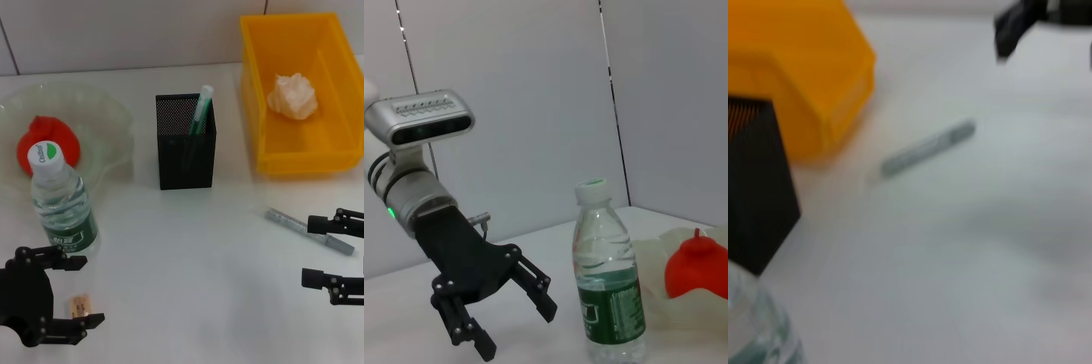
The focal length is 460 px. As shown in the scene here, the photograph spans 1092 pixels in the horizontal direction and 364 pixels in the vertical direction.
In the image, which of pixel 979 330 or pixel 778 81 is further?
pixel 778 81

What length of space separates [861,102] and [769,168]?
0.167 meters

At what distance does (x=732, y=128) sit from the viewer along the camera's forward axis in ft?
1.092

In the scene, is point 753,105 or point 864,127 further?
point 864,127

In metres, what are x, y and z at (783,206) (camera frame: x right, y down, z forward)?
(-0.095, 0.019, 0.343)

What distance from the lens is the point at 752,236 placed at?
308mm

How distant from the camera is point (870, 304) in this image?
11.94 inches

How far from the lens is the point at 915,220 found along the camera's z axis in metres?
0.367

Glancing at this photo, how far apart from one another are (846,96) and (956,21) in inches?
14.72

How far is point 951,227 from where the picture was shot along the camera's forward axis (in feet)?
1.179

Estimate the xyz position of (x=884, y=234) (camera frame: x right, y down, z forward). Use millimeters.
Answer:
(-20, 40, 355)

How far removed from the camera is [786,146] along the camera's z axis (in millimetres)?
418

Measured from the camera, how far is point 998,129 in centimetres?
47.1

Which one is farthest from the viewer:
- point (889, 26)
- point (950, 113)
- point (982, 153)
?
point (889, 26)

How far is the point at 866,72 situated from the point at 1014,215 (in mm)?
211

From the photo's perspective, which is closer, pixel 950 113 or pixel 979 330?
pixel 979 330

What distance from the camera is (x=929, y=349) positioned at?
0.908 ft

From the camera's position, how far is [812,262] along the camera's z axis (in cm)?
33.4

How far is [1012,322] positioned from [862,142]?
0.785 feet

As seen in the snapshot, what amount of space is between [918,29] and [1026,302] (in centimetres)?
51.2

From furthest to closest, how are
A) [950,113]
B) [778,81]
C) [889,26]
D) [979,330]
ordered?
[889,26] > [950,113] > [778,81] > [979,330]

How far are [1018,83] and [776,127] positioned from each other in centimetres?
33.0

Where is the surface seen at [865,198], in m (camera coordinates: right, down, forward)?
(-0.038, 0.014, 0.390)
